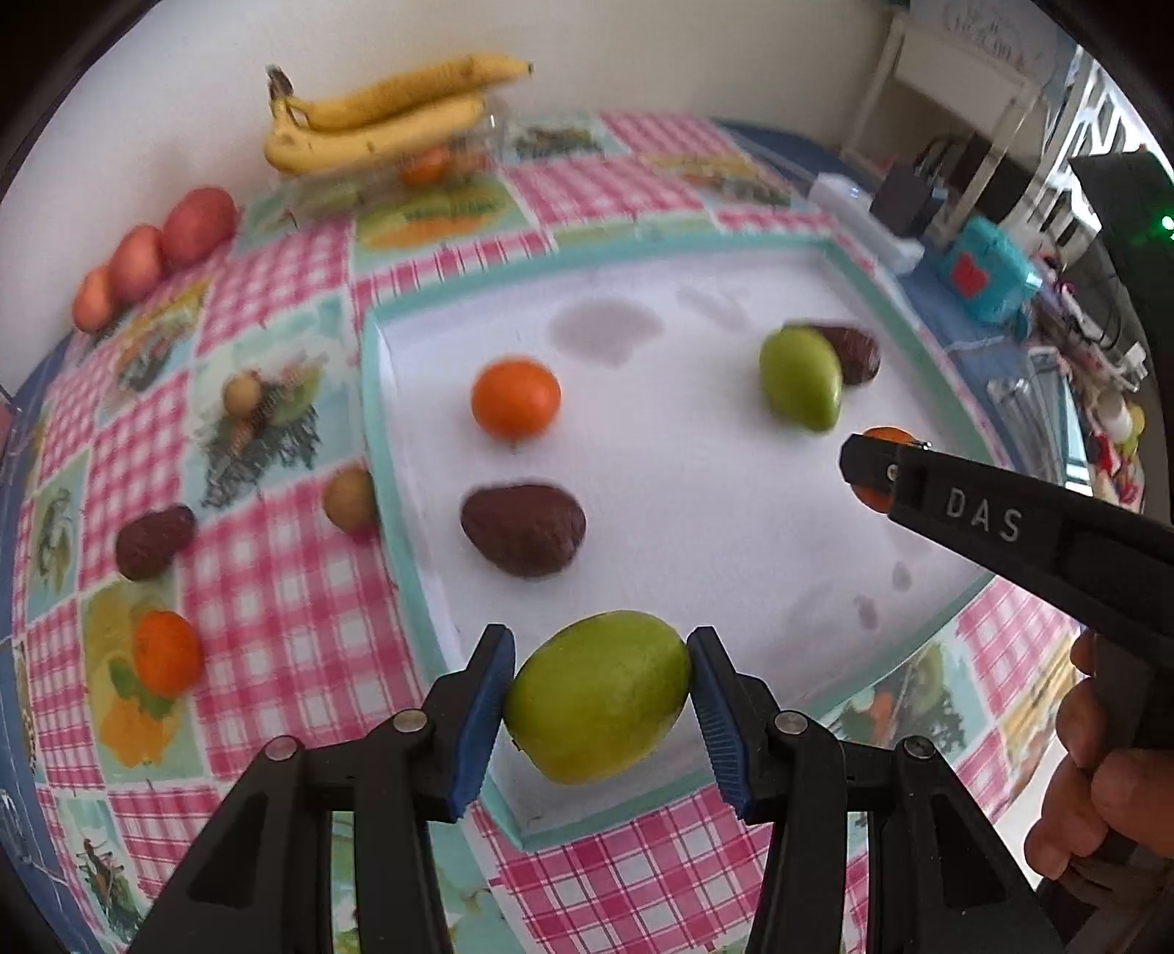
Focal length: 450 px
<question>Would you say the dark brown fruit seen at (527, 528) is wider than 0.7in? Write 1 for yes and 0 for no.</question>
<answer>1</answer>
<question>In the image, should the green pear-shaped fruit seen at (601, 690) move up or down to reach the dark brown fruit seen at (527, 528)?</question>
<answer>up</answer>
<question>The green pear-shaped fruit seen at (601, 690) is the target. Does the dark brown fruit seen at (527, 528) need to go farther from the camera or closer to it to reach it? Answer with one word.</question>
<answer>closer</answer>
